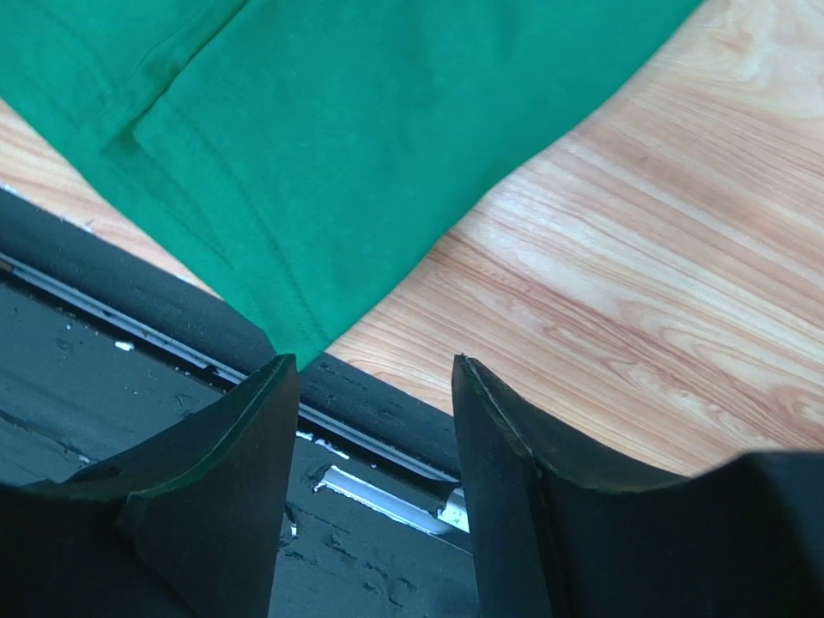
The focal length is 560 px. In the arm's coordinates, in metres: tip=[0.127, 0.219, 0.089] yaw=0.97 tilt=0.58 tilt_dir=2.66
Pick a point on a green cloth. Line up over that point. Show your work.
Green cloth: pixel (293, 131)
Spot straight below the gripper: (390, 296)
Error right in the image ≈ -0.036 m
Error up in the image ≈ 0.061 m
Image right, in the arm's axes = (cos(yaw), sin(yaw)) = (cos(0.97), sin(0.97)) = (0.565, 0.825)
Image up, in the arm's axes = (-sin(yaw), cos(yaw)) = (-0.825, 0.565)
Move = error right × image right + error up × image up = -0.036 × (0.565, 0.825) + 0.061 × (-0.825, 0.565) = (-0.071, 0.005) m
Goal = tip + move = (0.127, 0.219) + (-0.071, 0.005) = (0.056, 0.224) m
Length of the move = √((-0.071)² + 0.005²) = 0.071 m
Lined up to begin with (within 0.02 m)? 0.071 ≥ 0.02, so no
